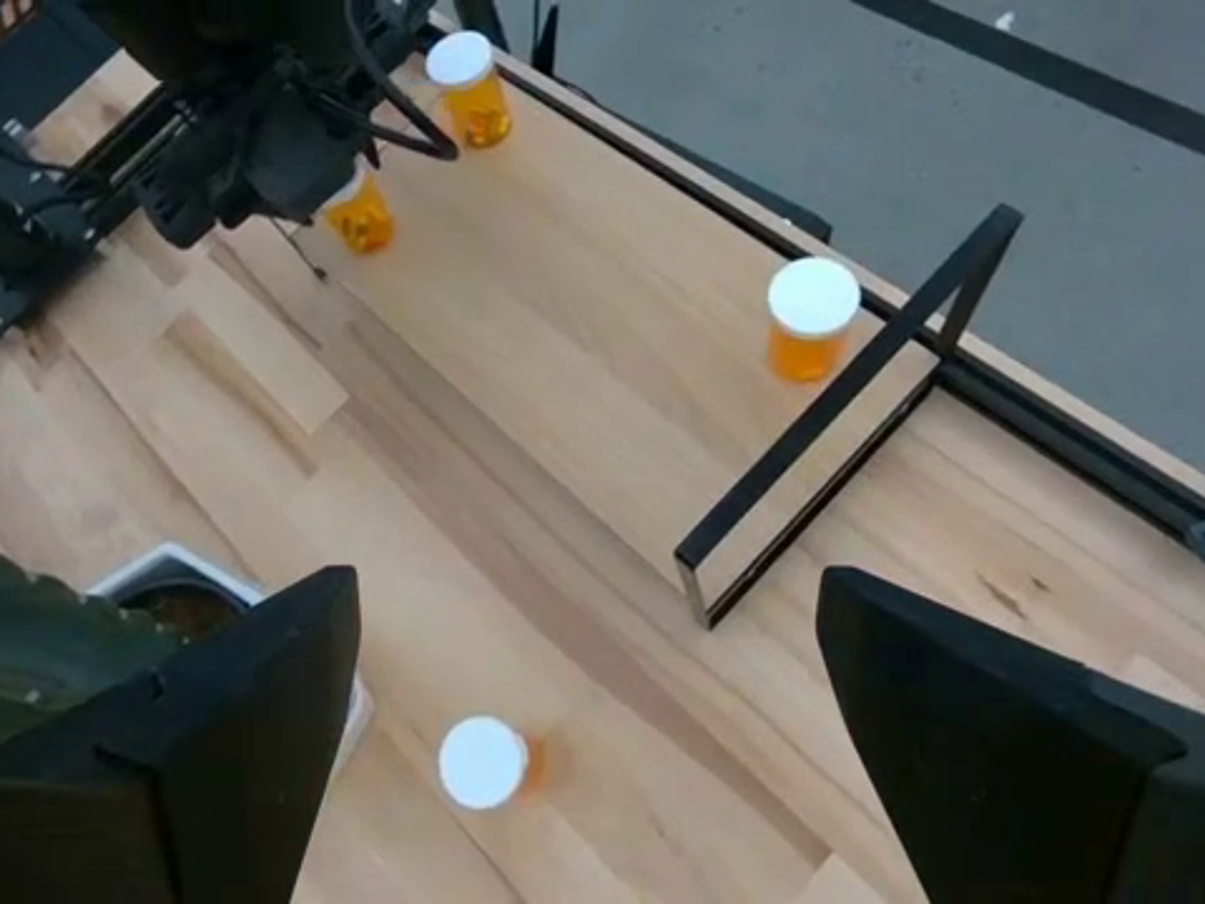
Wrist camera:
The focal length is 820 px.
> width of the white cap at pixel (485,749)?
about 45 mm
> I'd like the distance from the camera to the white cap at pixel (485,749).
about 423 mm
